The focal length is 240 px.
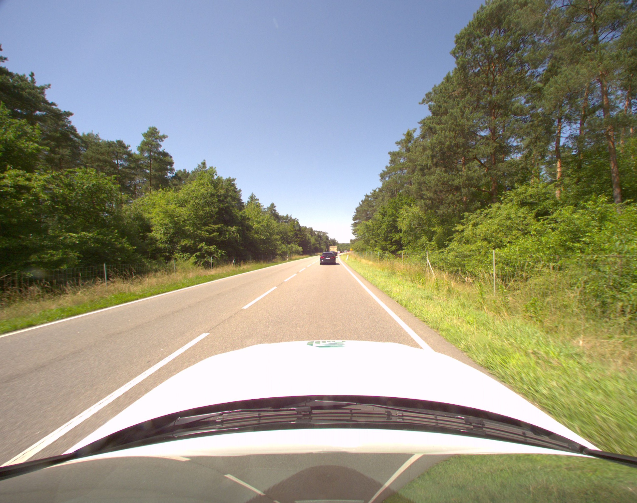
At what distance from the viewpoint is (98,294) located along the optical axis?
9061mm

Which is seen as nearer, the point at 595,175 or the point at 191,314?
the point at 191,314

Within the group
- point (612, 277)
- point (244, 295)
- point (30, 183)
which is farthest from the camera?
point (30, 183)

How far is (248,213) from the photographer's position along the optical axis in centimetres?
4069

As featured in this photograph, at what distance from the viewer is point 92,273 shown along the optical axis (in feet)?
53.2

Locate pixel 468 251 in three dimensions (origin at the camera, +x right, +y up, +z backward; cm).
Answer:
(956, -11, -1570)

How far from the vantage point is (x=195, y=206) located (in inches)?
1001

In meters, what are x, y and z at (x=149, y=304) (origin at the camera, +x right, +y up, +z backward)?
(-5.21, -1.63, -7.17)

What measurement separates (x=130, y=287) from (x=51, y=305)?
115 inches

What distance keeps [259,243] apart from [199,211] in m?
14.0

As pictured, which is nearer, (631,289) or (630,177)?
(631,289)

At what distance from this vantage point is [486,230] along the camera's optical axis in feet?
42.5

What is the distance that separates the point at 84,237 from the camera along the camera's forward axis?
16819 millimetres

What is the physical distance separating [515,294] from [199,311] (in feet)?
29.0

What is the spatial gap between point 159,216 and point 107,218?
4039 millimetres

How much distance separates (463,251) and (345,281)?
6.72 m

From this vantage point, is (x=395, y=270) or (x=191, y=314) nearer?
(x=191, y=314)

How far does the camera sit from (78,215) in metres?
18.2

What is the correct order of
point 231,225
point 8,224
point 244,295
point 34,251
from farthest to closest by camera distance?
point 231,225 > point 34,251 > point 8,224 > point 244,295

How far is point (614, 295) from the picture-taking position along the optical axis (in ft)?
15.7

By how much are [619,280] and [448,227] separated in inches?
686

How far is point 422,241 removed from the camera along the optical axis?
22.7m

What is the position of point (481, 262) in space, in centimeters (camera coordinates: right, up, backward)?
(765, -62, -1151)
